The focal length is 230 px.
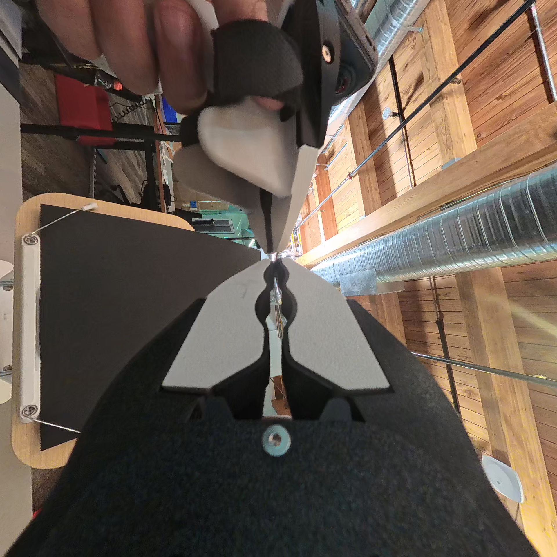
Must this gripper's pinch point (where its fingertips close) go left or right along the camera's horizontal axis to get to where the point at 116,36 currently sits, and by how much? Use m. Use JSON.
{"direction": "left", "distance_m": 0.062}

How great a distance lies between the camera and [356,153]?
341.5cm

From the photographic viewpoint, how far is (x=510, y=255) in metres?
1.348

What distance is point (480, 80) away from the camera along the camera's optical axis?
2094 millimetres

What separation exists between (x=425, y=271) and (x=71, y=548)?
223.5cm

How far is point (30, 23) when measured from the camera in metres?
0.766

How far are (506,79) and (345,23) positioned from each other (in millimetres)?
2949

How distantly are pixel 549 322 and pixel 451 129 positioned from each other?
1.790 metres

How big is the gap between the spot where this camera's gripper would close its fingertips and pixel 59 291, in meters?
0.307

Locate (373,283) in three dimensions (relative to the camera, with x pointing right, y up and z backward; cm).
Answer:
(97.2, -5.5, -238.3)

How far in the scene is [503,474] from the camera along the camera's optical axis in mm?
1804

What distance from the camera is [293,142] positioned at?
113 millimetres

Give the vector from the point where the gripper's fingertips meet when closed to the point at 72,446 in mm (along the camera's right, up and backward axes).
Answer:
(-242, -207, -131)

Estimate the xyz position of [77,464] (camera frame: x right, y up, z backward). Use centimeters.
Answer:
(-4.2, -3.9, -4.9)

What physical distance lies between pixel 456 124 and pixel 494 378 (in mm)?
2217

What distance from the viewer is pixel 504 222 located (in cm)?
131.7

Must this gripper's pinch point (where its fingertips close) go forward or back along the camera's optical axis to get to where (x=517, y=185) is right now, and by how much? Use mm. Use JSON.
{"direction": "forward", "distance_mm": 1130}

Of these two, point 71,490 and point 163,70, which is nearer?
point 71,490

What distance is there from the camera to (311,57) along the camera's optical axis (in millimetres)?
102

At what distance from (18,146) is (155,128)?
85.82 inches

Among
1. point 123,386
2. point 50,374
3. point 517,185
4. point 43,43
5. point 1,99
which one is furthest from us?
point 517,185

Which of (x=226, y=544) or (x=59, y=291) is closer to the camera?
(x=226, y=544)

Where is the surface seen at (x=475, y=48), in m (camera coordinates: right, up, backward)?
(1.781, 2.082, -2.114)

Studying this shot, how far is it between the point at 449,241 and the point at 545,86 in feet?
4.567

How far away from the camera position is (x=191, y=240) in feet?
1.445

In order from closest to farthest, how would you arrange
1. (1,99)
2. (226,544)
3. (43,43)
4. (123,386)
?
(226,544)
(123,386)
(1,99)
(43,43)

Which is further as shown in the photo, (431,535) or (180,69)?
(180,69)
